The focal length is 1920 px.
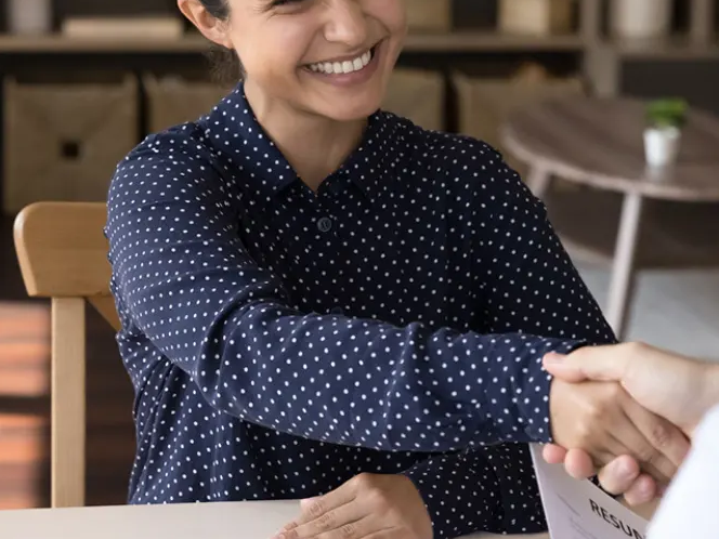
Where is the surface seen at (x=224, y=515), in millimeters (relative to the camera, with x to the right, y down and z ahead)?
(-95, 174, 1364)

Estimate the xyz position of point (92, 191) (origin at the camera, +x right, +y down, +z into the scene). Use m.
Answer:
(-0.73, -0.22, 5.27)

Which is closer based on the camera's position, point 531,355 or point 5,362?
point 531,355

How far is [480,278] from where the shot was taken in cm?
174

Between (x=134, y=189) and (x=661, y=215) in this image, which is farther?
(x=661, y=215)

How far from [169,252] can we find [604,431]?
0.41m

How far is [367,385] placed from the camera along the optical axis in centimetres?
137

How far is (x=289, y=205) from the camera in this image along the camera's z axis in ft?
5.58

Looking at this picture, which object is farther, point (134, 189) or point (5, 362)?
point (5, 362)

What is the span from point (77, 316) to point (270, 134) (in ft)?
0.77

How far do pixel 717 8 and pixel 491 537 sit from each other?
456 cm

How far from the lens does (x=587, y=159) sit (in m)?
3.89

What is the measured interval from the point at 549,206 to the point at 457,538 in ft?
11.3

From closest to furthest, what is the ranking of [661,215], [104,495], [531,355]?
[531,355] → [104,495] → [661,215]

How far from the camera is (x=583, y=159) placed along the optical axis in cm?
390

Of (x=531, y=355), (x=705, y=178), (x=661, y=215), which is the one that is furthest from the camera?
(x=661, y=215)

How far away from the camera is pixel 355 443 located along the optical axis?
1.40m

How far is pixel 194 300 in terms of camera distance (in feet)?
4.82

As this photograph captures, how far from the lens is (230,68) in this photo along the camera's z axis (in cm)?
184

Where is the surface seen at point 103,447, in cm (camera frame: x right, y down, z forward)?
(-46, 32, 347)

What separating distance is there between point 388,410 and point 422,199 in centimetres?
41

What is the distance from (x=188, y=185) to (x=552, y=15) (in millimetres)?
3960

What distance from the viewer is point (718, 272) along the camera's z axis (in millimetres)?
4762
